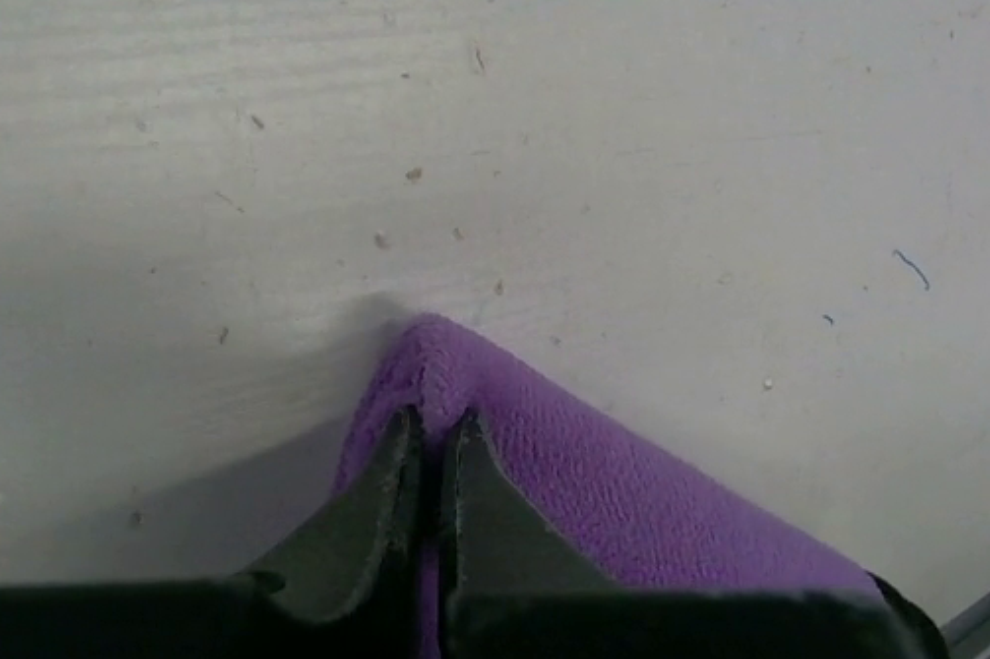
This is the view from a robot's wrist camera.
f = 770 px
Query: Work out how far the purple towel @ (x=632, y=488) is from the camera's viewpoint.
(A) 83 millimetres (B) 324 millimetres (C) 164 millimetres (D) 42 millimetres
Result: C
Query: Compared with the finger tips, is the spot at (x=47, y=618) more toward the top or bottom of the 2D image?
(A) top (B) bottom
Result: B
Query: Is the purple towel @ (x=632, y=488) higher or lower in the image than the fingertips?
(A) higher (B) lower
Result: B
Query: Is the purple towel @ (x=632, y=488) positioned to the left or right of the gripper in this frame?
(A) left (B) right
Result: B
